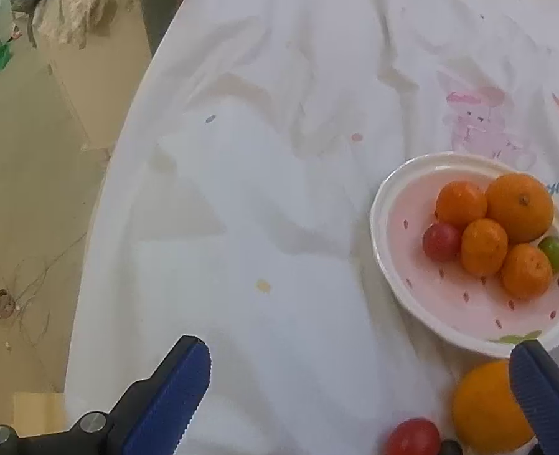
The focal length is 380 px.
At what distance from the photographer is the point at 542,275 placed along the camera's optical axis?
0.24 meters

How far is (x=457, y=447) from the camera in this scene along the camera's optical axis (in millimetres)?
192

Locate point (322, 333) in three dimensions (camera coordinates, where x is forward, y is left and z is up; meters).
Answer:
(0.238, -0.026, -0.068)

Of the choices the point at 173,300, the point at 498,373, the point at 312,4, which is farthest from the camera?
the point at 312,4

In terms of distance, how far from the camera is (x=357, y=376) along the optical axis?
0.731 feet

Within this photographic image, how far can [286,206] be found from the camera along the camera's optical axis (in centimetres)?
29.9

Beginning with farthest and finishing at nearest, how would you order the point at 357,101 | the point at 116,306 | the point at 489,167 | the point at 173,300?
1. the point at 357,101
2. the point at 489,167
3. the point at 116,306
4. the point at 173,300

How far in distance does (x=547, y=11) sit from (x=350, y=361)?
81.9 centimetres

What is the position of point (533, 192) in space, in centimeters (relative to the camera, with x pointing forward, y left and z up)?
(26.1, -20.4, 3.0)

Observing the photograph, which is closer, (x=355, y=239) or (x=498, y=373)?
(x=498, y=373)

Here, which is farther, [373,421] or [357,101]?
[357,101]

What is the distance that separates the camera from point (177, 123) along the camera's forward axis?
351 millimetres

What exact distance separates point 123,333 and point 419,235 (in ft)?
0.80

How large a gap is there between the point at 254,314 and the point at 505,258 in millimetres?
192

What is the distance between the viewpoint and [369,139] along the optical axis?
1.132 feet

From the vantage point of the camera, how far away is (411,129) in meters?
0.36

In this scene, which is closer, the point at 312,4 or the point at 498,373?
the point at 498,373

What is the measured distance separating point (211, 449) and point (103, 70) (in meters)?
0.78

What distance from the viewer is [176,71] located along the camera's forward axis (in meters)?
0.37

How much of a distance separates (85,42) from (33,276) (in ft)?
2.00

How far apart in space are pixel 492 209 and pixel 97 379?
1.108ft

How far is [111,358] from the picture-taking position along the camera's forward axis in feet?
0.82

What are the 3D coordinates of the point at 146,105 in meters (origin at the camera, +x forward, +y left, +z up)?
(0.360, 0.139, 0.121)
